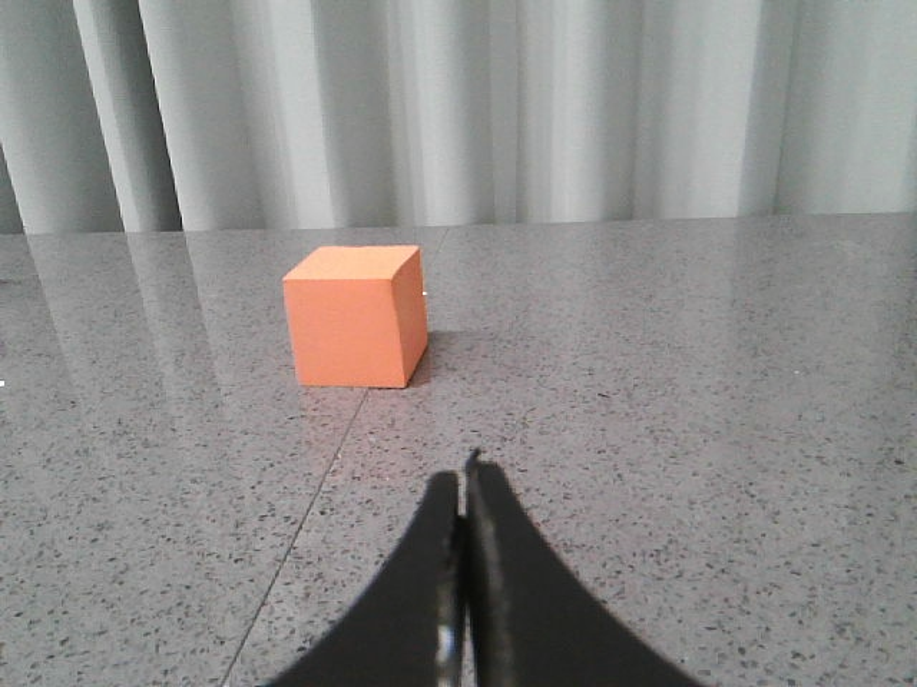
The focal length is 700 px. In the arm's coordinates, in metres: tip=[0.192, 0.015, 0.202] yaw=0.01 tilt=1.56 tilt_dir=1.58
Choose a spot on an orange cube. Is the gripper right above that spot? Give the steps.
Orange cube: pixel (354, 314)
Spot straight below the gripper: below the image
Gap right in the image ~ -0.060 m
Gap up in the image ~ 0.246 m
Image right, in the arm's axes = (cos(yaw), sin(yaw)) = (cos(0.01), sin(0.01)) = (1.000, 0.010)
Image up, in the arm's axes = (-sin(yaw), cos(yaw)) = (-0.010, 1.000)
Move = gap right * image right + gap up * image up = -0.060 * (1.000, 0.010) + 0.246 * (-0.010, 1.000) = (-0.062, 0.245) m
Goal = tip + move = (0.192, 0.015) + (-0.062, 0.245) = (0.130, 0.260) m
Distance to move = sqrt((-0.062)**2 + 0.245**2) = 0.253 m
Lined up (within 0.02 m)? 0.253 >= 0.02, so no
